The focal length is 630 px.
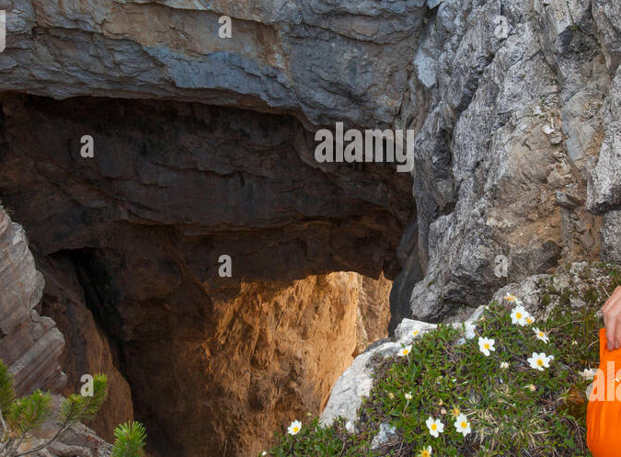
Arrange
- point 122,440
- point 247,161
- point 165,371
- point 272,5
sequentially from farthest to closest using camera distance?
point 165,371 → point 247,161 → point 272,5 → point 122,440

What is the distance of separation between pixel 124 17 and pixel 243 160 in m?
4.35

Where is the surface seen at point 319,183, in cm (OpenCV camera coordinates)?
(23, -98, 1357)

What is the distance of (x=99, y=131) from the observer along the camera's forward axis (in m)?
13.2

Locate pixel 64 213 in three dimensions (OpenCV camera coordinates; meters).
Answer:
(-5.19, -0.35, 14.05)

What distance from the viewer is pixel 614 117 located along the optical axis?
4.12 meters

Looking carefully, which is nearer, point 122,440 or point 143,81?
point 122,440

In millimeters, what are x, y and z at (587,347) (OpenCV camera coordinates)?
(1307, 556, 2920)

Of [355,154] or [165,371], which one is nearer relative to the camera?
[355,154]

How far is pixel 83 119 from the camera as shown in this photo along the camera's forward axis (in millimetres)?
13090

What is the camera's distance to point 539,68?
5.20 metres

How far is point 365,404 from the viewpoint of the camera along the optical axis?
2.90 m

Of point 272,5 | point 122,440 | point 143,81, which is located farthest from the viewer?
point 143,81

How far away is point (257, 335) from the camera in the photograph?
1693 cm

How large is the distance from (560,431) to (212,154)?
1150cm

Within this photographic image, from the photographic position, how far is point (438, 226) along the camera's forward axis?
697 cm

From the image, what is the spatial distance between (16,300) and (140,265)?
7926 mm

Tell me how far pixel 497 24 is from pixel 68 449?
578cm

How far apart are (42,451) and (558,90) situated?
5.51 metres

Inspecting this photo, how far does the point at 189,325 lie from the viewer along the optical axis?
632 inches

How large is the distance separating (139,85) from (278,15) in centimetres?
308

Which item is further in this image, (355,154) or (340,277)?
(340,277)

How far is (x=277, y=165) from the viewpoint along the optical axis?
13.4 metres
